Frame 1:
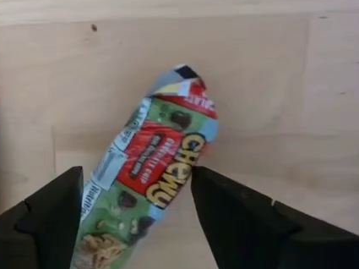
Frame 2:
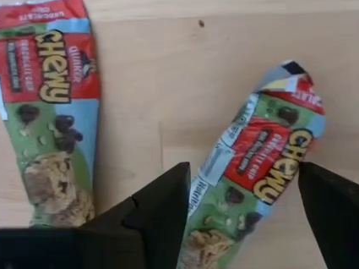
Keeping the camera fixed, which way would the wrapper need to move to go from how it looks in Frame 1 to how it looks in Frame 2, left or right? right
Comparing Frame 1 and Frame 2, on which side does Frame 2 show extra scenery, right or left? left
